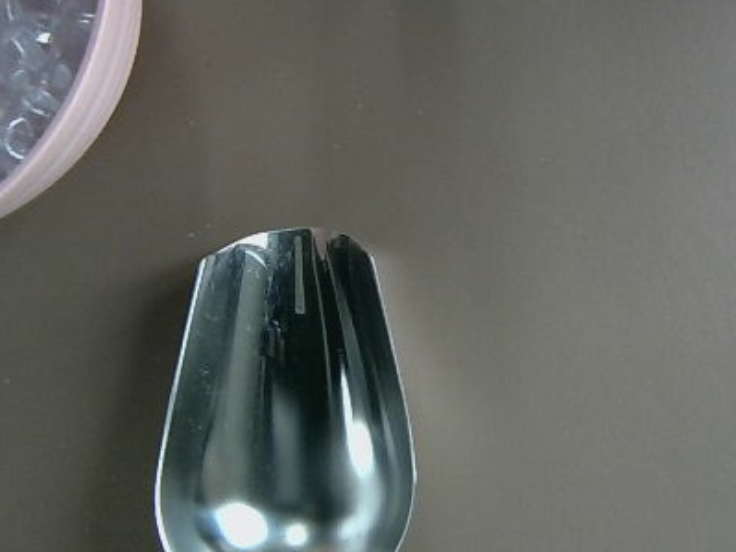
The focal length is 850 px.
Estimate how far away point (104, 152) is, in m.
0.36
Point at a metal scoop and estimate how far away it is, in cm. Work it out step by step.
Location: (288, 440)
Edge pixels: (163, 430), (416, 467)
Size in pixels = √((416 − 163)² + (467 − 430)²) = 256 px
Actual size ≈ 9.7 cm
Distance = focal length × actual size / size in pixels = 850 × 9.7 / 256 = 32.2 cm
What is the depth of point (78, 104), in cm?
27.0
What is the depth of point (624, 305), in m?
0.35
